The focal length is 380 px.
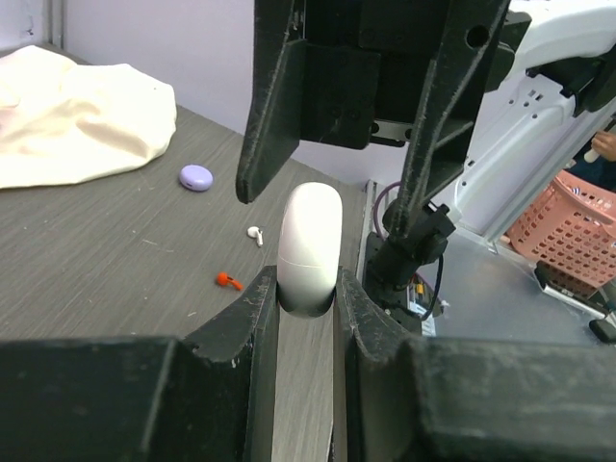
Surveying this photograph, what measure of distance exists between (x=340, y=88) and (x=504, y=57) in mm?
155

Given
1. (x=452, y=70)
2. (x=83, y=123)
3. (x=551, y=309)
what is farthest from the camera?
(x=551, y=309)

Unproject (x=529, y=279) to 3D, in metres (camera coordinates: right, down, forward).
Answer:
(0.457, 0.098, 0.769)

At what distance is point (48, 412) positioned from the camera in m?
0.030

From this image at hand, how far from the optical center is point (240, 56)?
0.726 metres

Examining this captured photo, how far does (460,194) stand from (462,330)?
0.219m

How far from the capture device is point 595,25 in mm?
342

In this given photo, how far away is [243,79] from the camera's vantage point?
2.454 ft

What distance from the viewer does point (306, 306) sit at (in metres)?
0.124

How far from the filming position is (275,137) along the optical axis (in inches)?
6.33

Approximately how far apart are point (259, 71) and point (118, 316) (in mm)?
307

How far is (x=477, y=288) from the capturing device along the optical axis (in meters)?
0.667

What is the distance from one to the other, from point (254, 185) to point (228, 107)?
0.695 meters

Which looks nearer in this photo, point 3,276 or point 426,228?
point 3,276

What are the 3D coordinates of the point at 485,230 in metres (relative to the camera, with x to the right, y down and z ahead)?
(0.389, -0.003, 0.821)

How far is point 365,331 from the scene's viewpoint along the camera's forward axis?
84 mm

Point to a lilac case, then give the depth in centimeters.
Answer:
[196, 177], 56.0 centimeters

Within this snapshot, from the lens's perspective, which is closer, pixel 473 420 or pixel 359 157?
pixel 473 420
